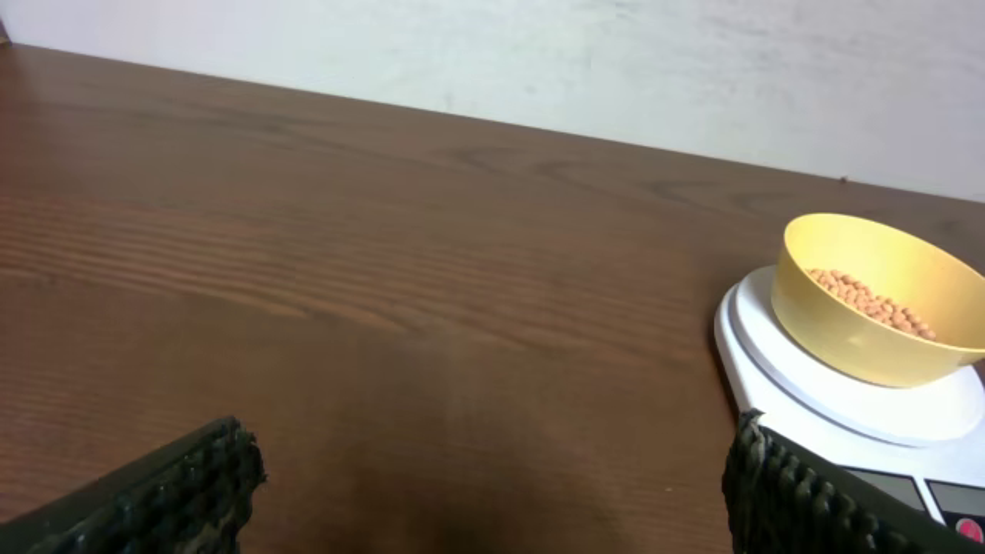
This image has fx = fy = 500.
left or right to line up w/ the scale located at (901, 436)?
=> right
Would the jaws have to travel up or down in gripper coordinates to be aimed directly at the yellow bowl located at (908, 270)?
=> down
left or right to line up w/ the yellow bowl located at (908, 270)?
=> right
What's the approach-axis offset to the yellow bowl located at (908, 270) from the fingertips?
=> 0.214 metres
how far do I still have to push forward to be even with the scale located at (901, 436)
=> 0.126 metres
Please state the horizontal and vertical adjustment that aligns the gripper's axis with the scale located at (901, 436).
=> right by 0.213 metres, down by 0.117 metres
